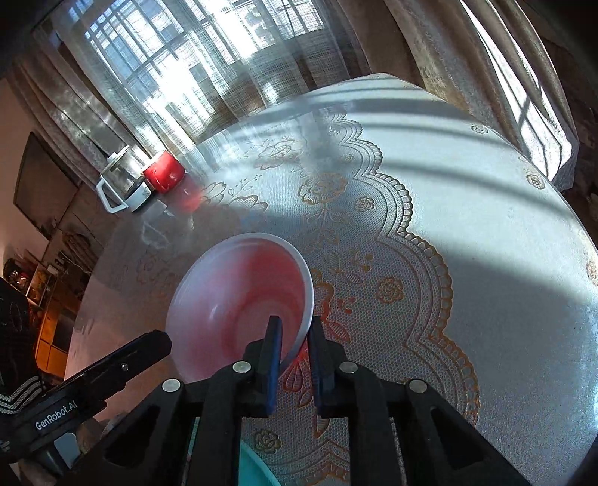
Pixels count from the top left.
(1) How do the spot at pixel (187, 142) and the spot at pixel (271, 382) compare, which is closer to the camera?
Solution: spot at pixel (271, 382)
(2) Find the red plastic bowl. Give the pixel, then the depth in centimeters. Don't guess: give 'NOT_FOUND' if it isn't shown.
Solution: (243, 299), 18.7 centimeters
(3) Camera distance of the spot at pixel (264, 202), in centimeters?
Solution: 27.8
